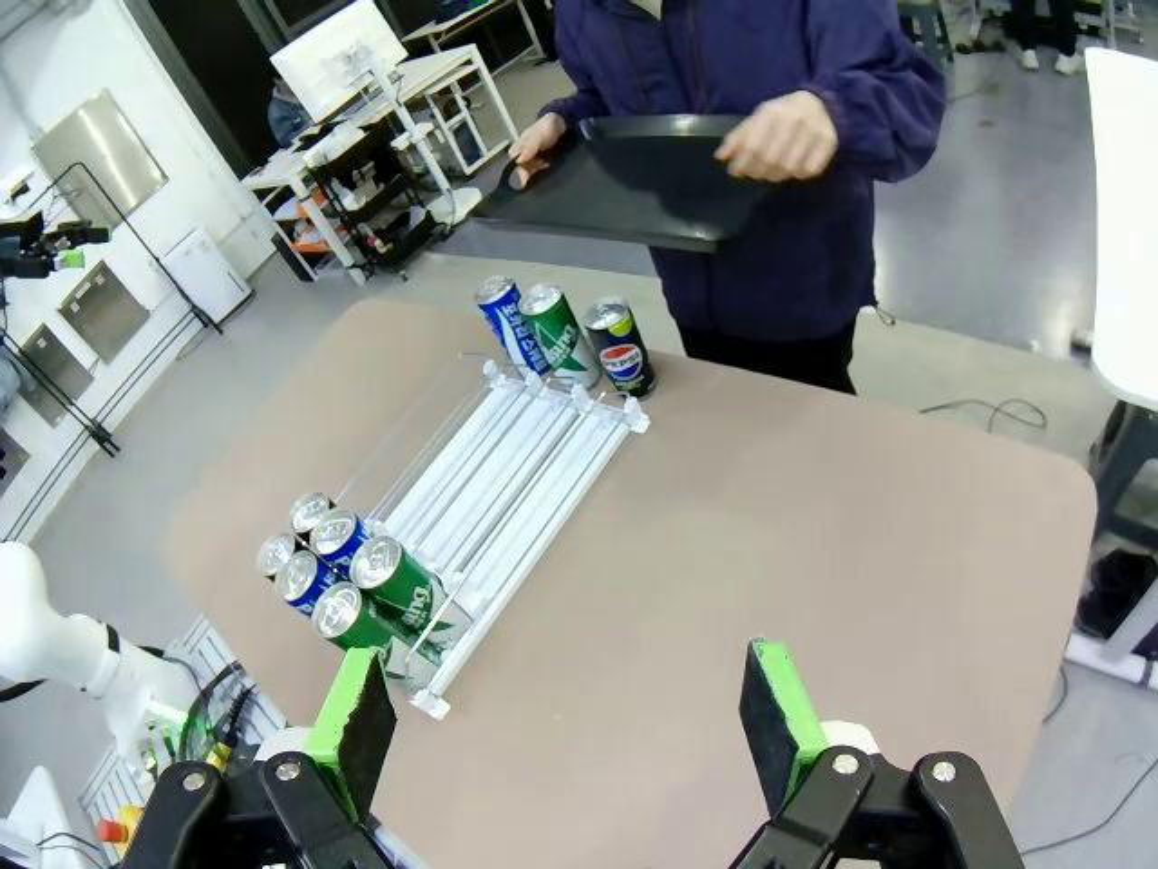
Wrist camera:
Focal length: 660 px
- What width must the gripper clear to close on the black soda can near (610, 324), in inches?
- approx. 1.9 inches
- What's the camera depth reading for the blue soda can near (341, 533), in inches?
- approx. 22.5 inches
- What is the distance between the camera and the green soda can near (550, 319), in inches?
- approx. 27.7 inches
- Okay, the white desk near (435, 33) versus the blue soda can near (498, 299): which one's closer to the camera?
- the blue soda can
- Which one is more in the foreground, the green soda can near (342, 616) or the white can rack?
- the green soda can
